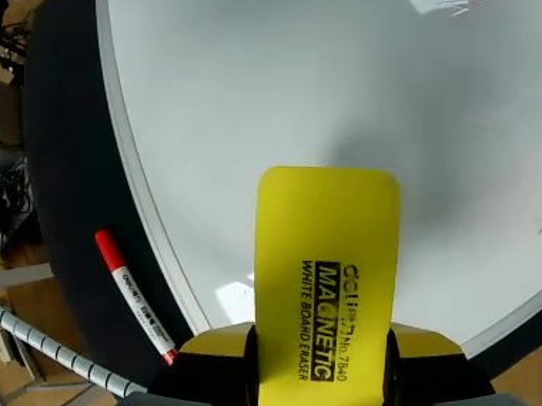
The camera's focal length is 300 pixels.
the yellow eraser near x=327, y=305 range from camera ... 8.9cm
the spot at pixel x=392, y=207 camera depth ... 9.0cm
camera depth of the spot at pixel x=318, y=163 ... 20.0cm
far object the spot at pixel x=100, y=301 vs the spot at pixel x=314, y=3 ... the spot at pixel x=100, y=301
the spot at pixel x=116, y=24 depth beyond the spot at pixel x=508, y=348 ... 7.5cm
